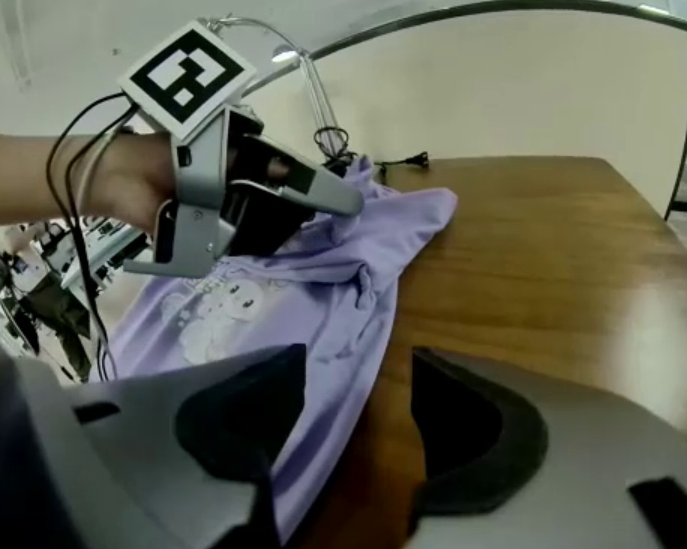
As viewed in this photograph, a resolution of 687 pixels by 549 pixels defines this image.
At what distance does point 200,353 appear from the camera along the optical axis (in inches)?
7.92

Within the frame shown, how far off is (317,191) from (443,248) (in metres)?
0.135

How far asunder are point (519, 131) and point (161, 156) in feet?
1.563

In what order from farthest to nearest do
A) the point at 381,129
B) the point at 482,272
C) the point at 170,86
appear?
1. the point at 381,129
2. the point at 482,272
3. the point at 170,86

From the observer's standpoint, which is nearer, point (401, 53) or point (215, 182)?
point (215, 182)

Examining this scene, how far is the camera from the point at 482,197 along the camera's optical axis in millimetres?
249

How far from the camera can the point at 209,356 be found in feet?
0.642

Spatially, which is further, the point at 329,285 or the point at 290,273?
the point at 290,273

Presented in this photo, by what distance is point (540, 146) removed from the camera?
0.267 m

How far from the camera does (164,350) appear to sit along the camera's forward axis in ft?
0.697

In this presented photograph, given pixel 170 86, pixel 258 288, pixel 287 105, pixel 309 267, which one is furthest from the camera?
pixel 287 105

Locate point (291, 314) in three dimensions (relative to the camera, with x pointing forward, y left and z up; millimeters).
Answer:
(200, 46, -35)

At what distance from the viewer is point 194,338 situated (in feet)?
0.713

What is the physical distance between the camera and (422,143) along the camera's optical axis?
37.4cm

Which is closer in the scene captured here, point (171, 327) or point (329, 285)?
point (329, 285)

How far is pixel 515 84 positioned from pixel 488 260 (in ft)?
1.058

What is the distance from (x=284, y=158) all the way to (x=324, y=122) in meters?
0.248

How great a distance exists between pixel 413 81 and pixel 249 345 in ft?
1.515

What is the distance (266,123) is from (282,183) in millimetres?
528

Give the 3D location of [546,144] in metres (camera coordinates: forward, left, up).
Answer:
(0.259, -0.348, 0.210)

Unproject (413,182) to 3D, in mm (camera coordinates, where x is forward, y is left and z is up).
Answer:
(338, -114, 149)

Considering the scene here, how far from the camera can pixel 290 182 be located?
0.142 m

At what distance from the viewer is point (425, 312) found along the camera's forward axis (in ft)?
0.552
